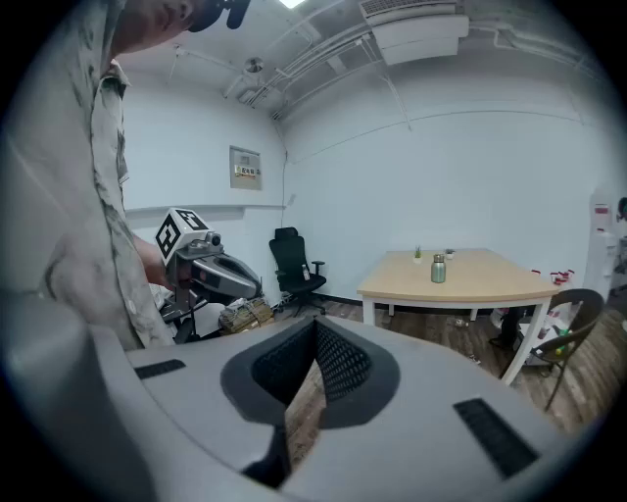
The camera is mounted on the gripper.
1. How far back from the lens is the cup located at 438,270, in feet?
1.9
2. How far back from the lens is pixel 357,124, in feet?
4.7
3. How far back from the lens is the office chair located at 292,260, in feet?
6.8
4. How far back from the lens is pixel 347,179, in feet?
5.5
